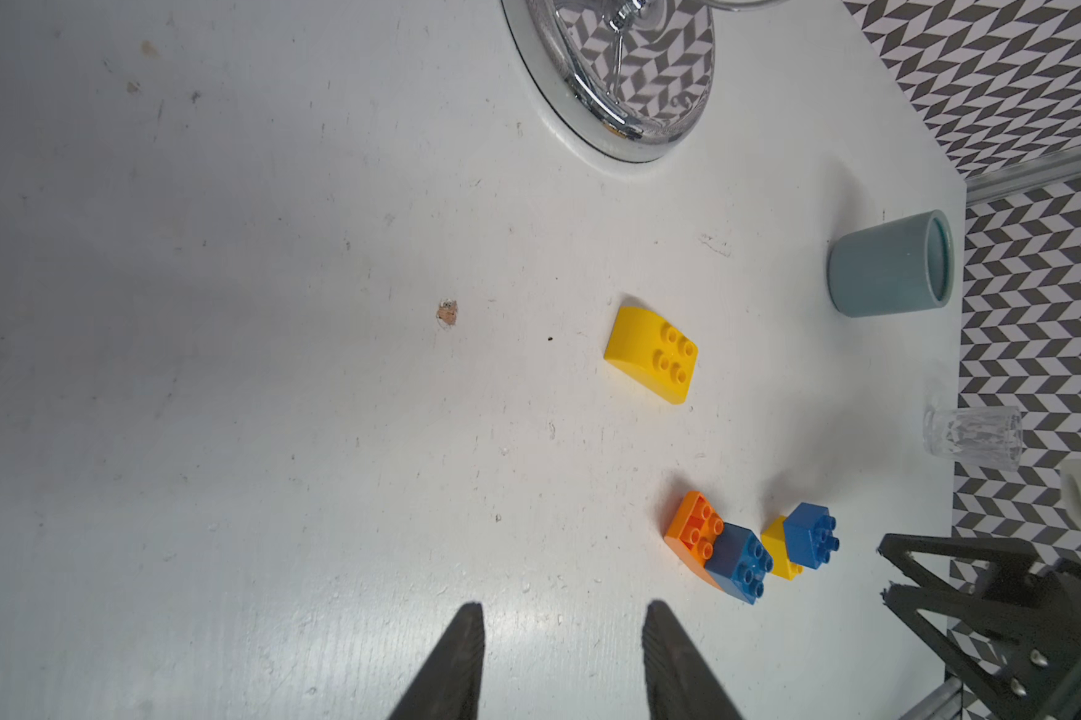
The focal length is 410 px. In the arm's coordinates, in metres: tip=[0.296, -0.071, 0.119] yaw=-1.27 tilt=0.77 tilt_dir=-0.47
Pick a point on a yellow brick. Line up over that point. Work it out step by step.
Yellow brick: pixel (649, 351)
Spot straight below the gripper: (405, 509)
Offset right in the picture ~ 0.131 m
Offset up in the picture ~ 0.070 m
Picture right, in the arm's axes = (cos(yaw), sin(yaw)) = (cos(-1.27), sin(-1.27)) = (0.296, -0.955)
Picture up, in the arm's axes = (-sin(yaw), cos(yaw)) = (0.955, 0.296)
Move = offset right * picture right + offset up * picture up = 0.131 * (0.296, -0.955) + 0.070 * (0.955, 0.296) = (0.106, -0.104) m
Goal = tip + move = (0.296, -0.071) + (0.106, -0.104) = (0.402, -0.175) m
Length of the move = sqrt(0.106**2 + (-0.104)**2) = 0.148 m
Lined up to begin with (within 0.02 m)? 0.148 >= 0.02, so no
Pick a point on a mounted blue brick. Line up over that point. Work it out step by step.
Mounted blue brick: pixel (810, 526)
Spot straight below the gripper: (405, 509)
Offset right in the picture ~ 0.286 m
Offset up in the picture ~ -0.042 m
Picture right, in the arm's axes = (cos(yaw), sin(yaw)) = (cos(-1.27), sin(-1.27)) = (0.296, -0.955)
Picture up, in the arm's axes = (-sin(yaw), cos(yaw)) = (0.955, 0.296)
Move = offset right * picture right + offset up * picture up = 0.286 * (0.296, -0.955) + (-0.042) * (0.955, 0.296) = (0.045, -0.286) m
Goal = tip + move = (0.296, -0.071) + (0.045, -0.286) = (0.341, -0.357) m
Length of the move = sqrt(0.045**2 + (-0.286)**2) = 0.290 m
Lined up to begin with (within 0.02 m)? 0.290 >= 0.02, so no
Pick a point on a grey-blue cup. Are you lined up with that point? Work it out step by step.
Grey-blue cup: pixel (892, 264)
Spot straight below the gripper: (405, 509)
Offset right in the picture ~ 0.387 m
Offset up in the picture ~ 0.153 m
Picture right, in the arm's axes = (cos(yaw), sin(yaw)) = (cos(-1.27), sin(-1.27)) = (0.296, -0.955)
Picture up, in the arm's axes = (-sin(yaw), cos(yaw)) = (0.955, 0.296)
Move = offset right * picture right + offset up * picture up = 0.387 * (0.296, -0.955) + 0.153 * (0.955, 0.296) = (0.261, -0.324) m
Goal = tip + move = (0.296, -0.071) + (0.261, -0.324) = (0.557, -0.395) m
Length of the move = sqrt(0.261**2 + (-0.324)**2) = 0.416 m
Lined up (within 0.02 m)? 0.416 >= 0.02, so no
